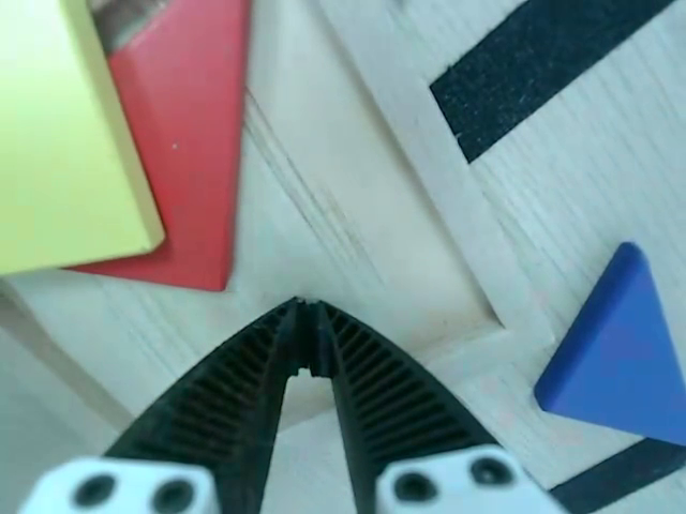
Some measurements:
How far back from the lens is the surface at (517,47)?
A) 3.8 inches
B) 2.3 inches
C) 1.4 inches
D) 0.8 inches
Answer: A) 3.8 inches
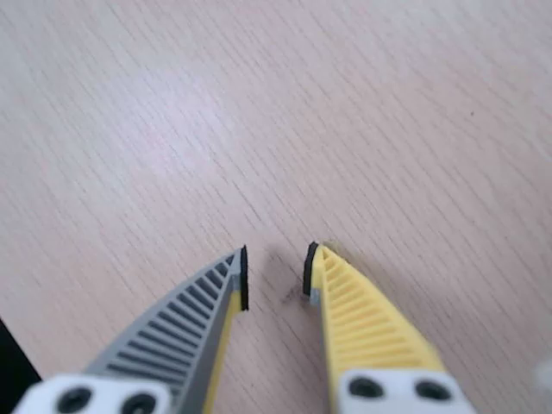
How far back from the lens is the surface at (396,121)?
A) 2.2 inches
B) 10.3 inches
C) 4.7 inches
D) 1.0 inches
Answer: C) 4.7 inches
